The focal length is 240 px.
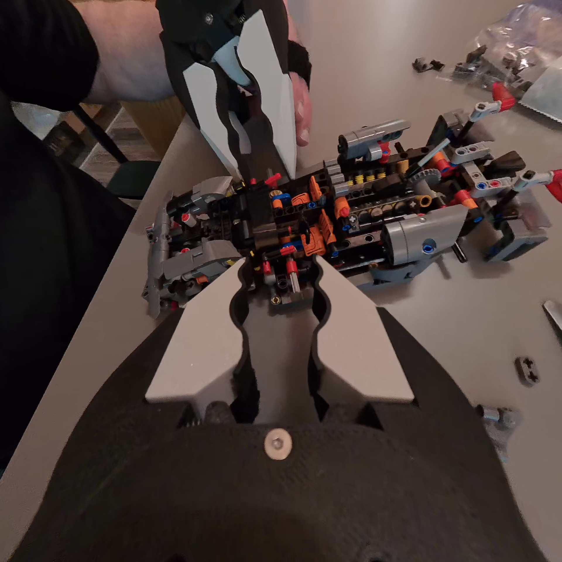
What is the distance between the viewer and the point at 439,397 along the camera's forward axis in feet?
0.205

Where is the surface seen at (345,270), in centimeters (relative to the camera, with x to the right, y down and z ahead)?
(4.5, -0.7, 16.4)

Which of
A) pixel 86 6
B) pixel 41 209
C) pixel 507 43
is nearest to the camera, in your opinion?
pixel 41 209

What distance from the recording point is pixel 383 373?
68 mm

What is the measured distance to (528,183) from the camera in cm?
13.1

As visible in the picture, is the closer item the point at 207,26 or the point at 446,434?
the point at 446,434

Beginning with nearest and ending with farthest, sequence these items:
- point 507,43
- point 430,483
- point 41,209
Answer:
point 430,483 → point 41,209 → point 507,43

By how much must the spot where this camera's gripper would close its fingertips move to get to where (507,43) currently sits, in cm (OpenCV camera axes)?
(21.6, -21.2, 7.3)

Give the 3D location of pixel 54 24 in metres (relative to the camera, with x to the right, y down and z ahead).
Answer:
(-0.227, -0.257, 0.236)

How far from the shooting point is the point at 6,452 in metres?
0.174

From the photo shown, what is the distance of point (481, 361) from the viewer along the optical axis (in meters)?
0.144

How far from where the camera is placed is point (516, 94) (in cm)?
21.6

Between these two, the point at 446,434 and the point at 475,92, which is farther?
the point at 475,92

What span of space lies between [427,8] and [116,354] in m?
0.545

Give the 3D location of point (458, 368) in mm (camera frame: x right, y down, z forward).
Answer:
(109, 54, 145)

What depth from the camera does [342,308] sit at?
0.304 ft

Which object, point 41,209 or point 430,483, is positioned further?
point 41,209

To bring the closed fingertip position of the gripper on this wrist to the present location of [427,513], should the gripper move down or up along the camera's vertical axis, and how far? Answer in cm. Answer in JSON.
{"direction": "down", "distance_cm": 5.5}

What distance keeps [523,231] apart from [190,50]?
0.257 meters

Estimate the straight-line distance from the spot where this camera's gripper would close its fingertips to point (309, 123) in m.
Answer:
0.141

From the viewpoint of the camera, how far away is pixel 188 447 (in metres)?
0.049

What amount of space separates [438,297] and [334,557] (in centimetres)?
16.6

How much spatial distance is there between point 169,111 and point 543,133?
0.616m

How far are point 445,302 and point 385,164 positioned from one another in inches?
4.26

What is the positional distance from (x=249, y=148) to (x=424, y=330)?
8.51 inches

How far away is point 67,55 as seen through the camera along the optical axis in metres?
0.253

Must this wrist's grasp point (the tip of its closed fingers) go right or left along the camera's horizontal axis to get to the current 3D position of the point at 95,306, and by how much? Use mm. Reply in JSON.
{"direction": "left", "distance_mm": 163}
